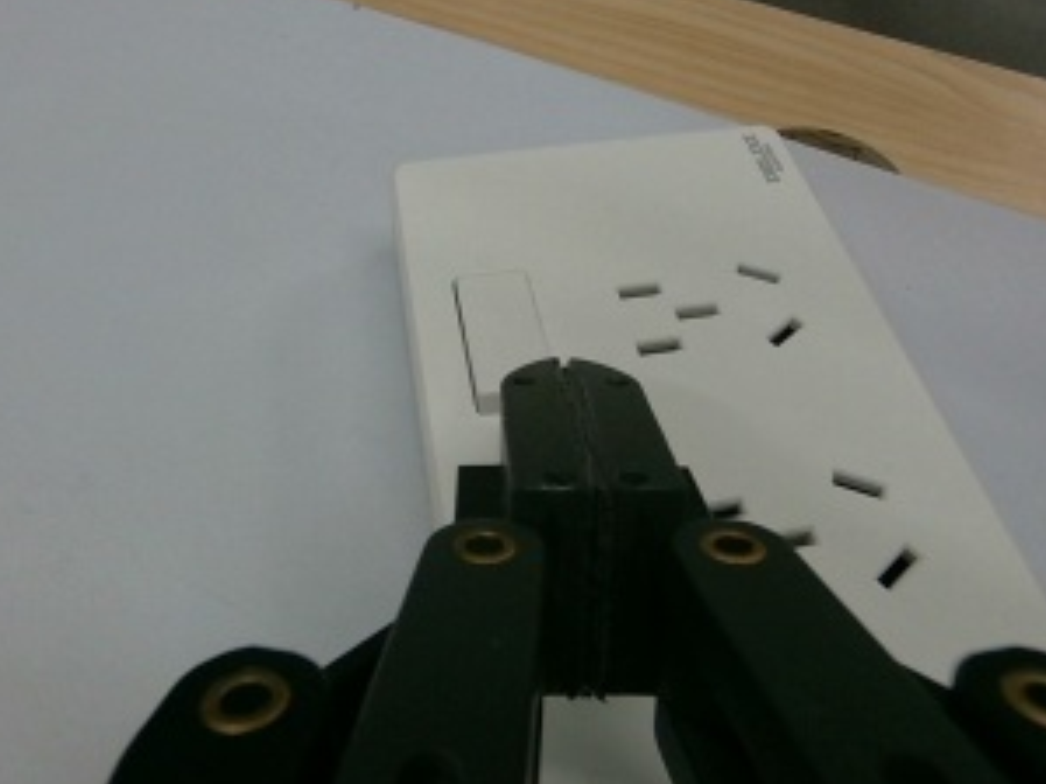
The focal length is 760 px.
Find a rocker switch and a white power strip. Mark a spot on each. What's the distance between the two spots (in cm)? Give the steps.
Rocker switch: at (498, 334), depth ≈ 13.3 cm
White power strip: at (669, 337), depth ≈ 13.2 cm
Offset in the image plane ≈ 3.0 cm
Depth offset = 13.3 - 13.2 = 0.1 cm
Distance = √(offset in the image plane² + depth offset²) = √(3.0² + 0.1²) = 3.0 cm
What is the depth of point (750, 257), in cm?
14.3
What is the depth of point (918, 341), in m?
0.165
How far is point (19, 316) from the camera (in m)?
0.165
